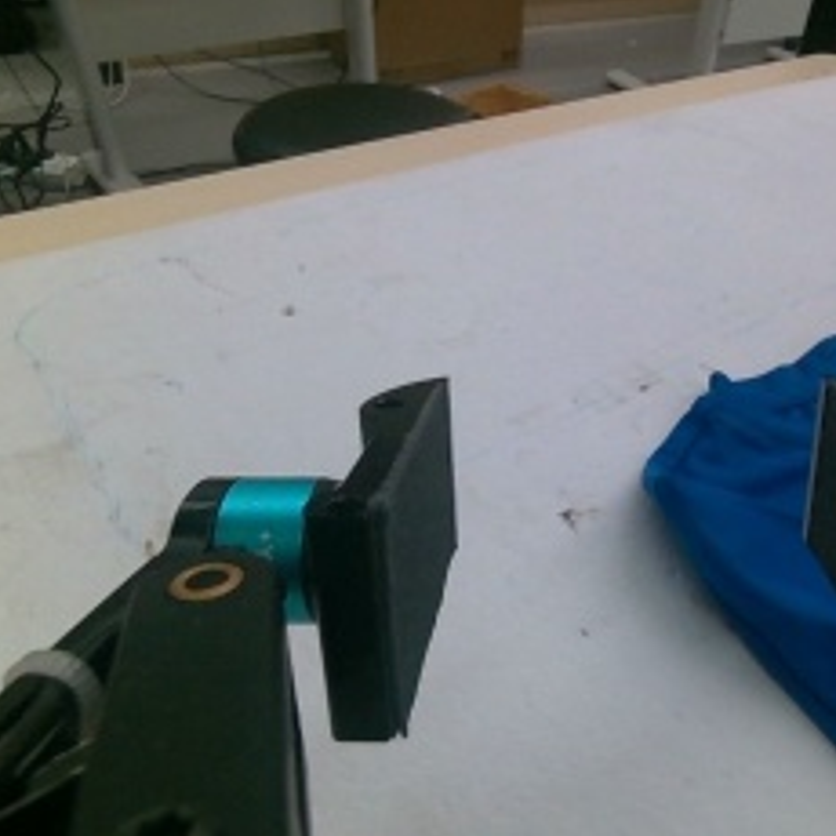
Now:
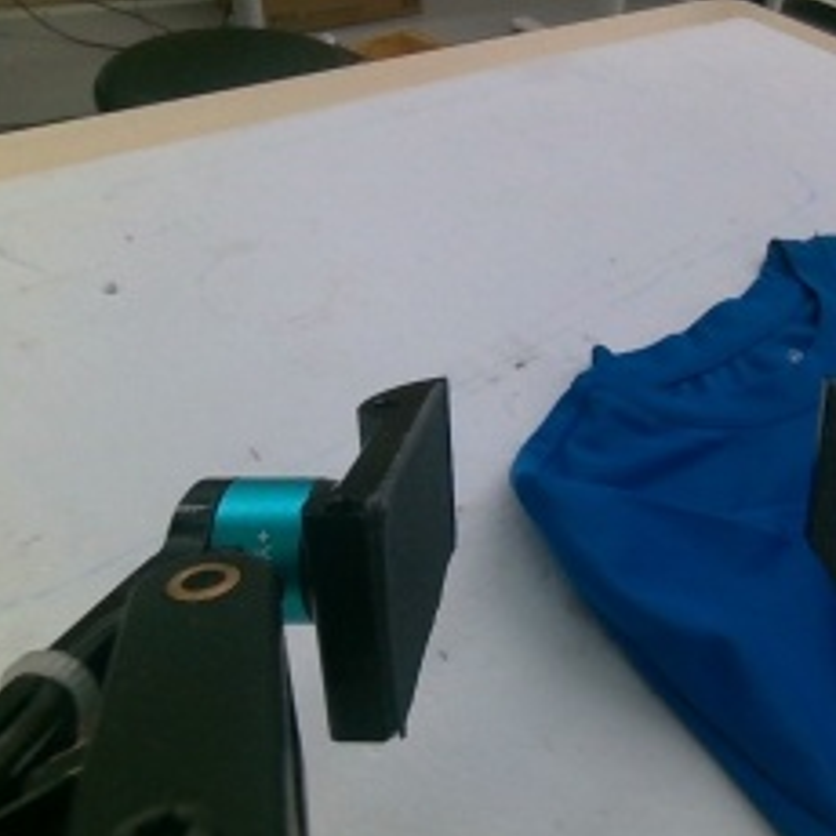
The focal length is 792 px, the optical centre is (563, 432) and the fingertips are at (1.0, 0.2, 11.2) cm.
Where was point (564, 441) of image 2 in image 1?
[687, 455]
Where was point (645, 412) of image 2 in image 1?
[759, 432]
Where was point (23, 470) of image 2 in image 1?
[228, 459]
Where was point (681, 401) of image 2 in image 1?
[792, 425]
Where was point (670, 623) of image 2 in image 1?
[792, 612]
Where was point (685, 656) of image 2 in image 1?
[803, 642]
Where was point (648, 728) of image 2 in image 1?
[766, 706]
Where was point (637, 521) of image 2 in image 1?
[759, 524]
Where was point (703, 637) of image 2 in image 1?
[821, 626]
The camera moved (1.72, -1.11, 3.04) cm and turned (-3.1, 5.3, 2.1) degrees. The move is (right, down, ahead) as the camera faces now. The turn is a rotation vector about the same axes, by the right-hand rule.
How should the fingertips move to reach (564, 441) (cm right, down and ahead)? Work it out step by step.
Match in image 1: (687, 455)
Lens distortion: small
With the camera's turn undone = (687, 455) rotated by (3.1, -5.3, -2.1) degrees = (613, 409)
Disparity in x = 613 - 564 = 49 px
Pixels from centre = 613 - 563 = 50 px
Depth = (focal length * move right - pixels from centre * move ahead) / disparity = (792 * 1.72 - 50 * 3.04) / 49 = (1362.24 - 152) / 49 = 1210.24 / 49 = 24.7 cm
Right of the camera = (x - centre x) * depth / focal length = (564 - 563) * 24.7 / 792 = 0.0 cm
Down from the camera = (y - centre y) * depth / focal length = (441 - 432) * 24.7 / 792 = 0.3 cm
From the fingertips = (right, down, depth) - fingertips = (0.0, 0.3, 24.7) - (1.0, 0.2, 11.2) = (-1.0, 0.1, 13.5) cm
Would closing now pinch that exact spot? no
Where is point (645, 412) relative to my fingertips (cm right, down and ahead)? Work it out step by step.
Match in image 1: (759, 432)
Lens distortion: small
With the camera's turn undone = (759, 432) rotated by (3.1, -5.3, -2.1) degrees = (682, 384)
Disparity in x = 682 - 645 = 37 px
Pixels from centre = 682 - 563 = 119 px
Depth = (focal length * move right - pixels from centre * move ahead) / disparity = (792 * 1.72 - 119 * 3.04) / 37 = (1362.24 - 361.76) / 37 = 1000.48 / 37 = 27.0 cm
Right of the camera = (x - centre x) * depth / focal length = (645 - 563) * 27.0 / 792 = 2.8 cm
Down from the camera = (y - centre y) * depth / focal length = (412 - 432) * 27.0 / 792 = -0.7 cm
From the fingertips = (right, down, depth) - fingertips = (2.8, -0.7, 27.0) - (1.0, 0.2, 11.2) = (1.8, -0.9, 15.8) cm
Would closing now pinch that exact spot? no
